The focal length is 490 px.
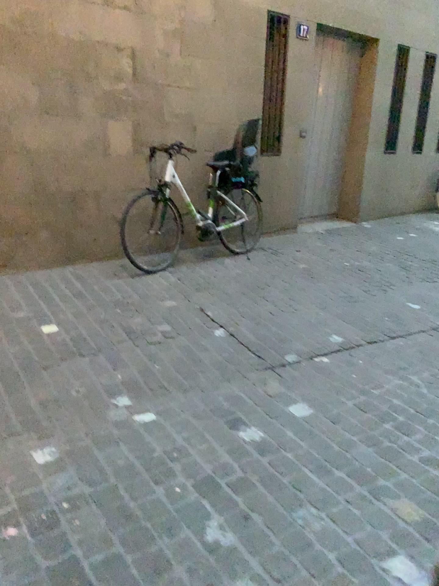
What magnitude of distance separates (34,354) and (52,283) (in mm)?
1155

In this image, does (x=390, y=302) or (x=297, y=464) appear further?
(x=390, y=302)

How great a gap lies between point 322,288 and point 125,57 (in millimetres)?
2574

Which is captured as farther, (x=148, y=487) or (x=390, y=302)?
(x=390, y=302)

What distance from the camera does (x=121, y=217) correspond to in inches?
162

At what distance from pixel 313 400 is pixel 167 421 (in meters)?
0.79

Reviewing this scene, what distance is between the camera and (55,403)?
2.39m

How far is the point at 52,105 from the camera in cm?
373

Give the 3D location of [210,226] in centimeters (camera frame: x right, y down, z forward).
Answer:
(-8, -57, 464)

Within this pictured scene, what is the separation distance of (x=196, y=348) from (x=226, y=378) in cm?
38

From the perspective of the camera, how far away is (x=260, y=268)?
472 centimetres

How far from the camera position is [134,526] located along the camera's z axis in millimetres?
1670

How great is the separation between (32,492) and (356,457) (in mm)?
1322

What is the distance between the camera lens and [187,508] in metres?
1.76

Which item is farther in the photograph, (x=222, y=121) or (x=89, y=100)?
(x=222, y=121)

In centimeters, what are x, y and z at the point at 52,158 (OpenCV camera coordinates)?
(-130, -101, 383)

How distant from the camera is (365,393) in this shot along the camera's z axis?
8.71 feet

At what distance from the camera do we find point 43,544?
1.59 meters

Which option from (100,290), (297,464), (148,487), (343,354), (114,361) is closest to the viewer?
(148,487)

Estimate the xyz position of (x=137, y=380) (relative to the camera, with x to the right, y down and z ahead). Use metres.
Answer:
(-0.44, 0.51, 2.64)

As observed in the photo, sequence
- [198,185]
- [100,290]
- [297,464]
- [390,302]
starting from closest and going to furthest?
[297,464] → [100,290] → [390,302] → [198,185]

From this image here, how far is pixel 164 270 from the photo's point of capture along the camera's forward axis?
4.37 metres

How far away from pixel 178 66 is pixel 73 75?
1.04 m
